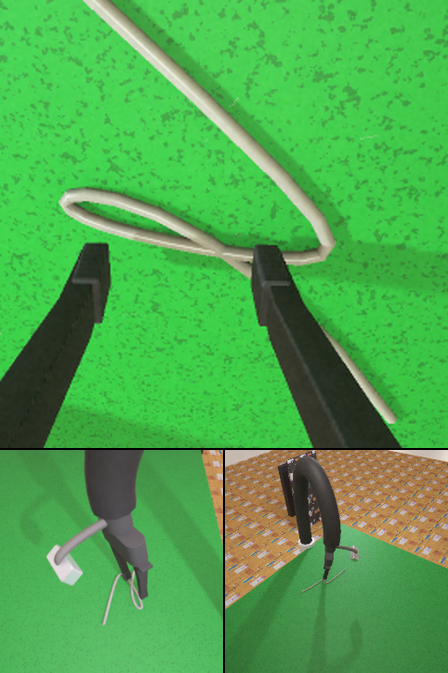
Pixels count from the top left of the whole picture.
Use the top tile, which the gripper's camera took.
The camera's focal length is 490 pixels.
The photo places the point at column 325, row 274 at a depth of 19.1 centimetres.
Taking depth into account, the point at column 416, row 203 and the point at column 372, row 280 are 3.7 centimetres apart.
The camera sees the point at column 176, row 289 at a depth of 20.1 centimetres.
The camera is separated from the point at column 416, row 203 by 16.7 centimetres.
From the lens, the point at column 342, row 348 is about 21.5 centimetres away.
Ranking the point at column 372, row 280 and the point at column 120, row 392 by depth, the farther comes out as the point at column 120, row 392.
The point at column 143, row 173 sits 16.5 centimetres from the camera.
